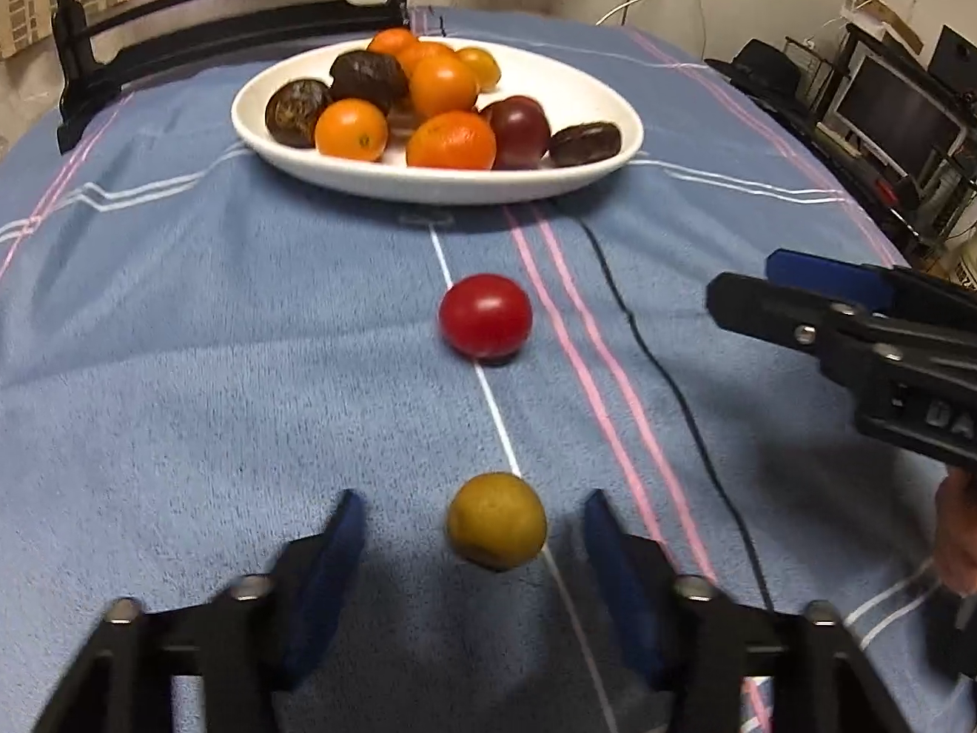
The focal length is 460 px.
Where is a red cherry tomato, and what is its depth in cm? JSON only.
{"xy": [484, 315], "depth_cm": 14.8}
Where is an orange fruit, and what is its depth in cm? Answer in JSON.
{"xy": [451, 141], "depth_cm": 18.1}
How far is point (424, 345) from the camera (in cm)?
16.4
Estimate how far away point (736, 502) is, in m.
0.14
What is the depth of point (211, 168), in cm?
21.0
